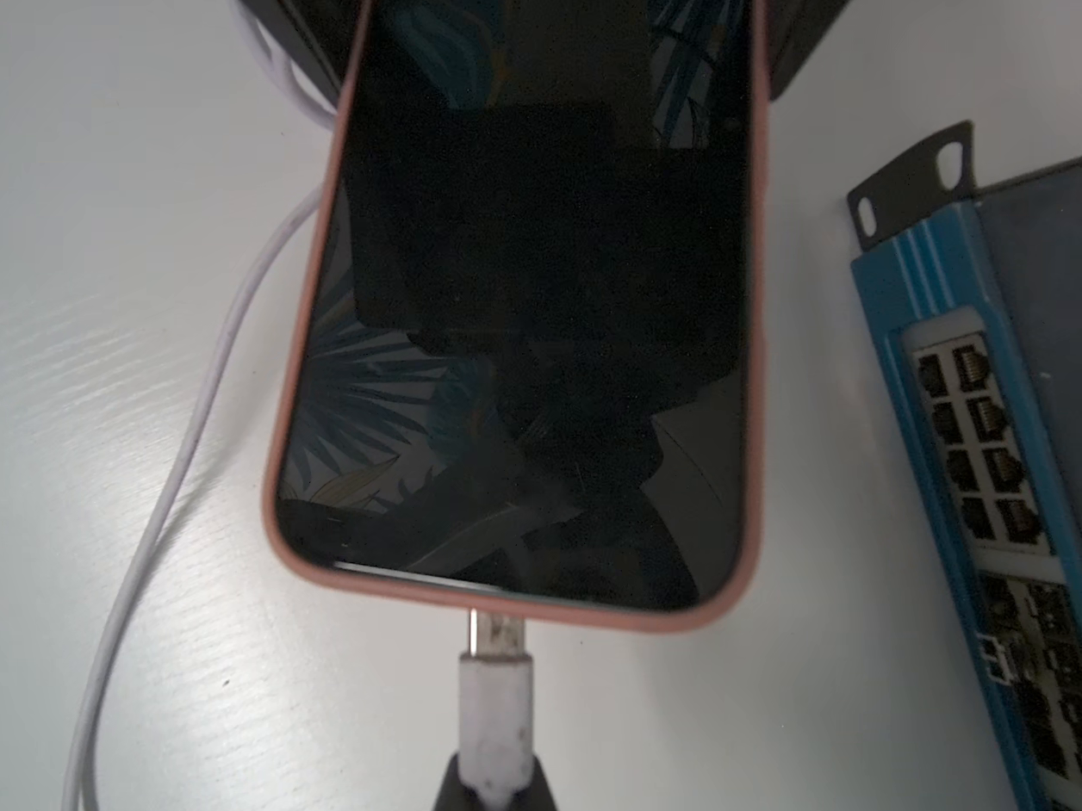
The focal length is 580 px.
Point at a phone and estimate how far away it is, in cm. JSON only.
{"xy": [513, 456], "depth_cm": 7.5}
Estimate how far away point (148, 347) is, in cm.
18.5
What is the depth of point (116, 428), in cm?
18.3
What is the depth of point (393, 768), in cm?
18.1
